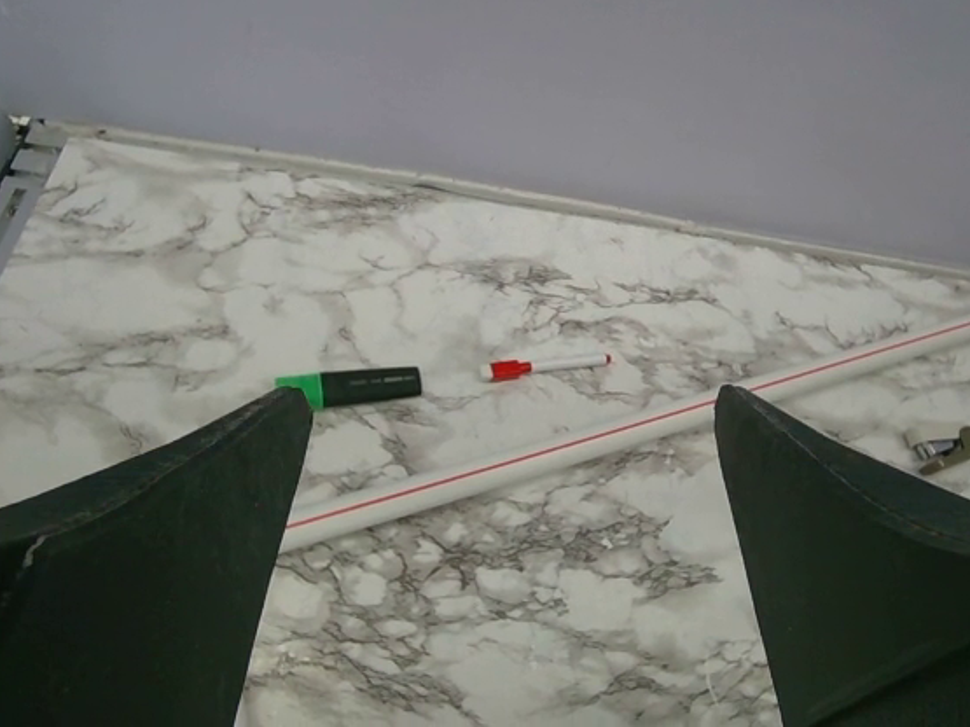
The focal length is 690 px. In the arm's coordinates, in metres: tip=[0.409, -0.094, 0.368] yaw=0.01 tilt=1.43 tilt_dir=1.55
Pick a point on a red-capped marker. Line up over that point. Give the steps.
Red-capped marker: at (507, 369)
Going straight down, the gripper lands at: (398, 621)
Error right in the picture ~ 0.064 m
Error up in the picture ~ 0.186 m
Picture right, in the arm's axes = (cos(yaw), sin(yaw)) = (cos(0.01), sin(0.01)) = (1.000, 0.010)
Picture up, in the arm's axes = (-sin(yaw), cos(yaw)) = (-0.010, 1.000)
Move = error right * picture right + error up * picture up = 0.064 * (1.000, 0.010) + 0.186 * (-0.010, 1.000) = (0.062, 0.187) m
New position = tip + move = (0.409, -0.094) + (0.062, 0.187) = (0.471, 0.093) m
Distance to move = sqrt(0.062**2 + 0.187**2) = 0.197 m
Lined up before the move (within 0.02 m)? 0.197 >= 0.02, so no
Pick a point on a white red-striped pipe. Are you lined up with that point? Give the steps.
White red-striped pipe: at (383, 504)
Going straight down, the gripper lands at: (398, 621)
Error right in the picture ~ -0.019 m
Error up in the picture ~ 0.069 m
Picture right, in the arm's axes = (cos(yaw), sin(yaw)) = (cos(0.01), sin(0.01)) = (1.000, 0.010)
Picture up, in the arm's axes = (-sin(yaw), cos(yaw)) = (-0.010, 1.000)
Move = error right * picture right + error up * picture up = -0.019 * (1.000, 0.010) + 0.069 * (-0.010, 1.000) = (-0.020, 0.069) m
New position = tip + move = (0.409, -0.094) + (-0.020, 0.069) = (0.389, -0.025) m
Distance to move = sqrt((-0.020)**2 + 0.069**2) = 0.072 m
Lined up (within 0.02 m)? 0.072 >= 0.02, so no
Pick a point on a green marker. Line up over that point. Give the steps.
Green marker: at (359, 385)
Going straight down, the gripper lands at: (398, 621)
Error right in the picture ~ -0.047 m
Error up in the picture ~ 0.158 m
Picture right, in the arm's axes = (cos(yaw), sin(yaw)) = (cos(0.01), sin(0.01)) = (1.000, 0.010)
Picture up, in the arm's axes = (-sin(yaw), cos(yaw)) = (-0.010, 1.000)
Move = error right * picture right + error up * picture up = -0.047 * (1.000, 0.010) + 0.158 * (-0.010, 1.000) = (-0.049, 0.158) m
New position = tip + move = (0.409, -0.094) + (-0.049, 0.158) = (0.360, 0.064) m
Distance to move = sqrt((-0.049)**2 + 0.158**2) = 0.165 m
Lined up before the move (within 0.02 m)? 0.165 >= 0.02, so no
